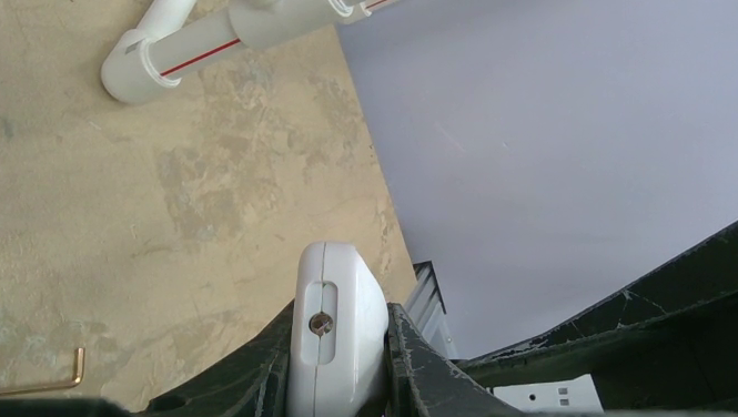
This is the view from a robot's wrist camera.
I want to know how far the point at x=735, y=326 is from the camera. It's roughly 15.7 centimeters from the lens.
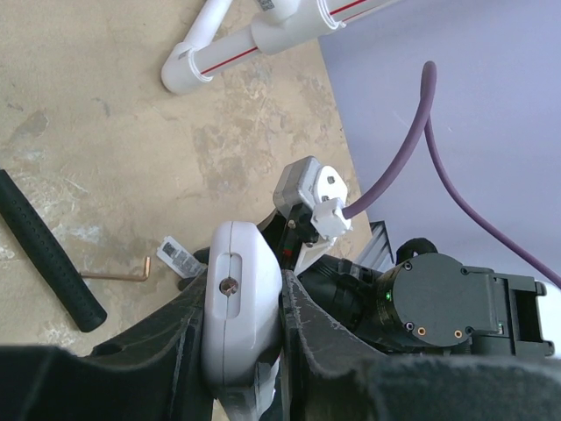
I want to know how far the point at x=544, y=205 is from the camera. It's roughly 65.5 centimeters from the lens.
